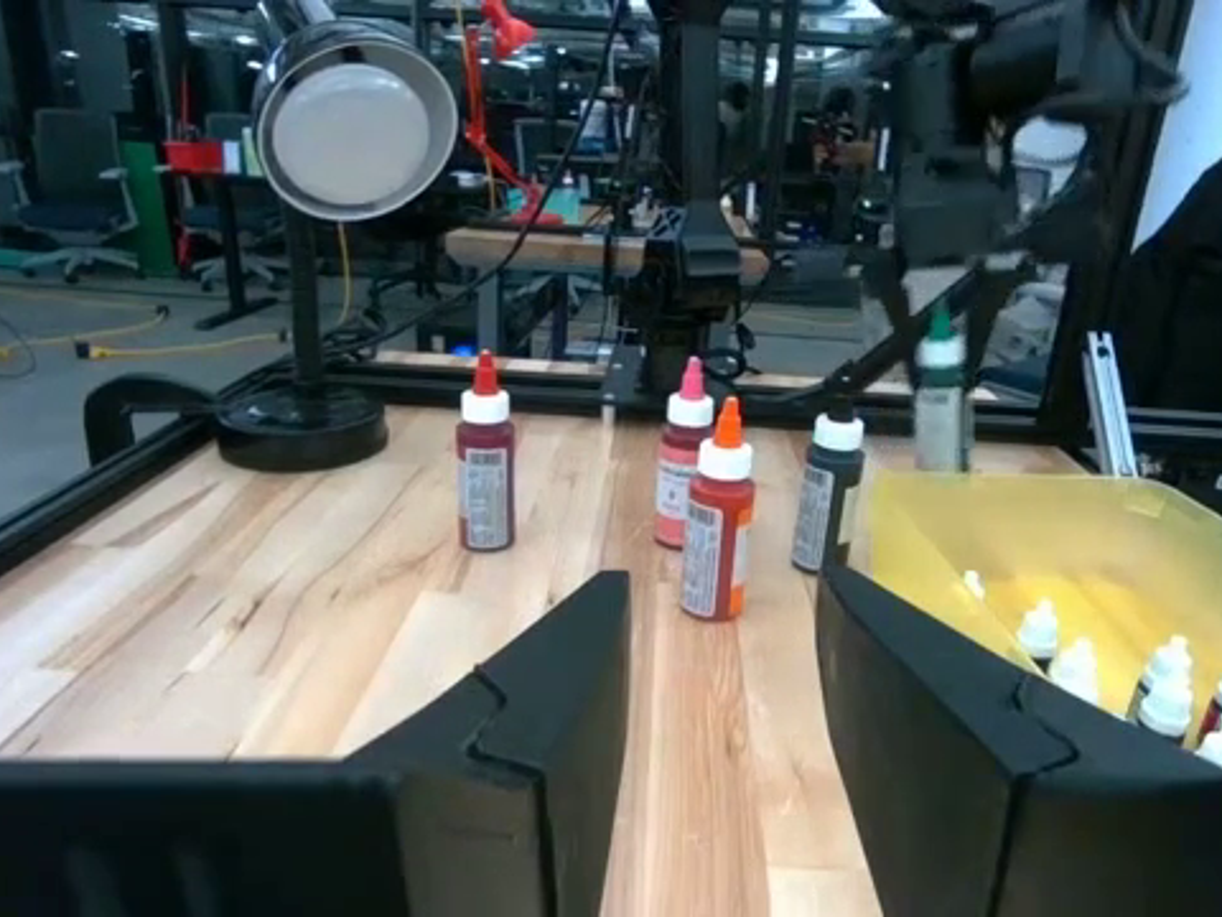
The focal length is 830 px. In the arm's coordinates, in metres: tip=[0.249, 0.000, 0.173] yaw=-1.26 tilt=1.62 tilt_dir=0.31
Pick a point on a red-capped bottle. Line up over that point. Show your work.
Red-capped bottle: at (487, 429)
Spot straight below the gripper: below the image
Error right in the image ~ -0.105 m
Error up in the image ~ 0.366 m
Image right, in the arm's axes = (cos(yaw), sin(yaw)) = (cos(-1.26), sin(-1.26)) = (0.306, -0.952)
Image up, in the arm's axes = (-sin(yaw), cos(yaw)) = (0.952, 0.306)
Move = error right * image right + error up * image up = -0.105 * (0.306, -0.952) + 0.366 * (0.952, 0.306) = (0.316, 0.212) m
Target = tip + move = (0.249, 0.000) + (0.316, 0.212) = (0.565, 0.212) m
Length of the move = sqrt(0.316**2 + 0.212**2) = 0.381 m
Lined up before the move (within 0.02 m)? 0.381 >= 0.02, so no
